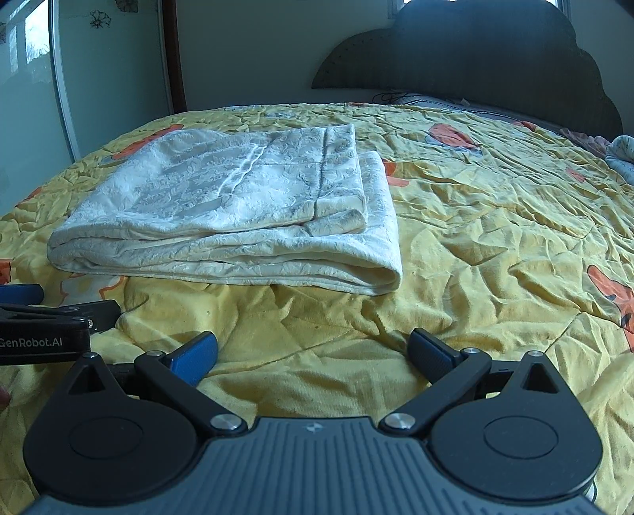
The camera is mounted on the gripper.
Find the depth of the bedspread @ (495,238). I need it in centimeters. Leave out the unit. 20.7
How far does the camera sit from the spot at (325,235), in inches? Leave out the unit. 7.1
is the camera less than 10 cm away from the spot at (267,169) no
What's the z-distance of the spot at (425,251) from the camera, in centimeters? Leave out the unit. 19.8
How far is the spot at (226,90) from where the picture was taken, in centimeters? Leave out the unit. 133.7
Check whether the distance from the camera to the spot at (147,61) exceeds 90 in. no
